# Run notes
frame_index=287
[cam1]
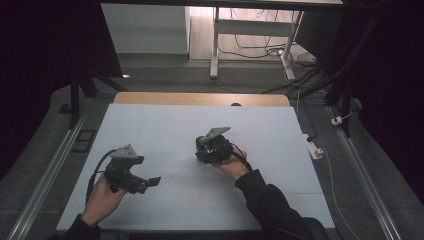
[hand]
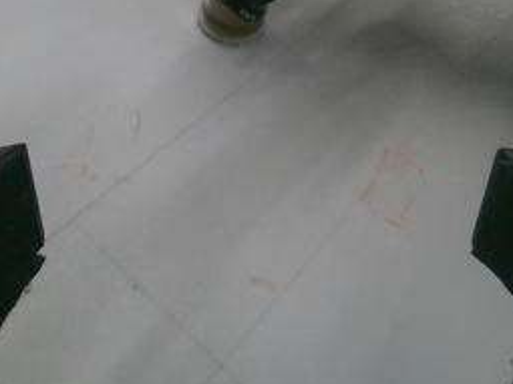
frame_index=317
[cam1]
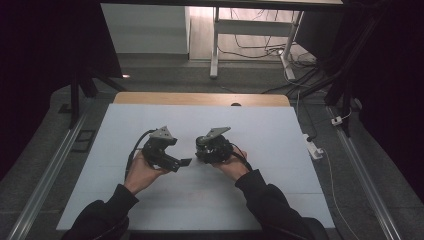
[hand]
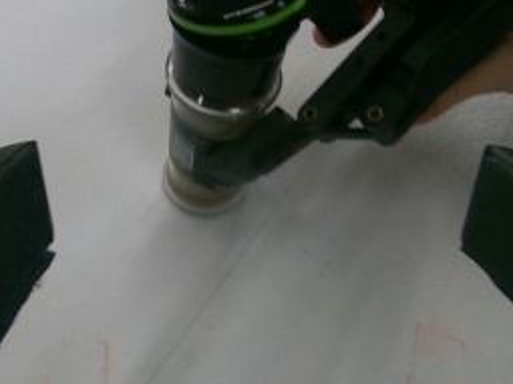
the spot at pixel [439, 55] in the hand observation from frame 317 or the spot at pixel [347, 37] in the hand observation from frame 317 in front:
The spot at pixel [439, 55] in the hand observation from frame 317
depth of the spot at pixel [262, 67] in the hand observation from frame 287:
10 inches
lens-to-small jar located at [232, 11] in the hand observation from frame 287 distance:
10 inches
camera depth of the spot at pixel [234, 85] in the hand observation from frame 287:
10 inches
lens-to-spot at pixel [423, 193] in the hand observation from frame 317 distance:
10 inches
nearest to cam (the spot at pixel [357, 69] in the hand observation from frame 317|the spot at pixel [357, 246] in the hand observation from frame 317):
The spot at pixel [357, 69] in the hand observation from frame 317
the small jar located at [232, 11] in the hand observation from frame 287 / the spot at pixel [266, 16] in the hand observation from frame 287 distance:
2 inches
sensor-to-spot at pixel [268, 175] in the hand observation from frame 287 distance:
9 inches
